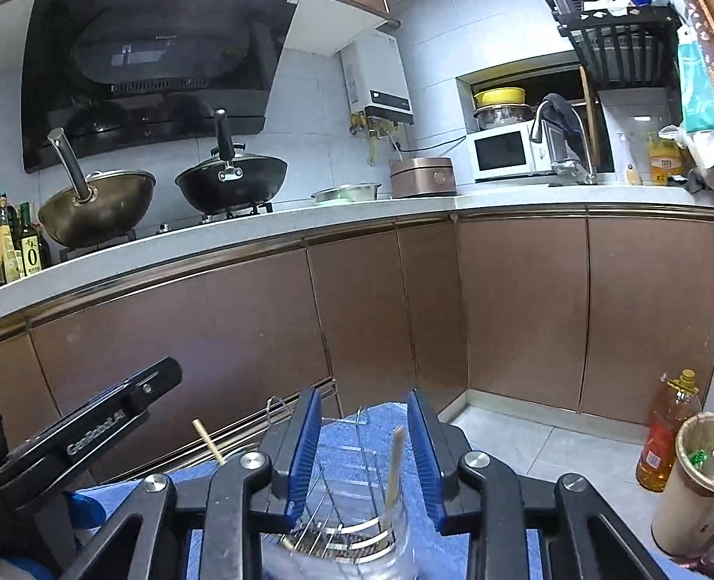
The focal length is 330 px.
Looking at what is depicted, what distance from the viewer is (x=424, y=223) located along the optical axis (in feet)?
3.157

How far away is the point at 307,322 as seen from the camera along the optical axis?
69.9 cm

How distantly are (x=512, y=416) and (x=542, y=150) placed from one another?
111.3 centimetres

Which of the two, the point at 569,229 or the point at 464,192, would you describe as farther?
the point at 464,192

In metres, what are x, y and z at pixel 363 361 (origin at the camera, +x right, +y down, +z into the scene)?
(0.015, 0.180, 0.817)

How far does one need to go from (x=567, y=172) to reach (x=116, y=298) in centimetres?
151.7

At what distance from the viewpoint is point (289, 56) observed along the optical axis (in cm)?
123.1

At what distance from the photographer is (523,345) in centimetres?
99.2

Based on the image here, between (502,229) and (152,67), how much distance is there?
1.149 metres

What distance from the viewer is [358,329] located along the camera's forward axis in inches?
31.57

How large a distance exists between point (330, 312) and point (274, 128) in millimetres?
917

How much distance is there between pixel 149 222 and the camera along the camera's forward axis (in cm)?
94.0

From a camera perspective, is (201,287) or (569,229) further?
(569,229)

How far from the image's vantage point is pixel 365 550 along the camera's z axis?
169 mm

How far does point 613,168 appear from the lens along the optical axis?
101.6 cm

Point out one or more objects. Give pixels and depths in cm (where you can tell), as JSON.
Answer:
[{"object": "white counter", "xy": [262, 225], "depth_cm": 61.0}, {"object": "lined bin", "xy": [704, 483]}, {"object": "oil bottle", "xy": [661, 446]}]

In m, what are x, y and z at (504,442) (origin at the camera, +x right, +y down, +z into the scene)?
(0.503, 0.513, 0.962)
